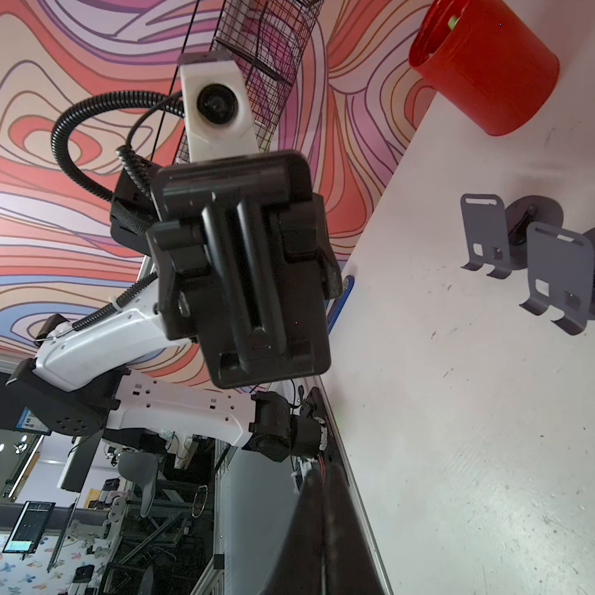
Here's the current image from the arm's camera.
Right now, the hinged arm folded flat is 9.1 cm from the gripper tips.
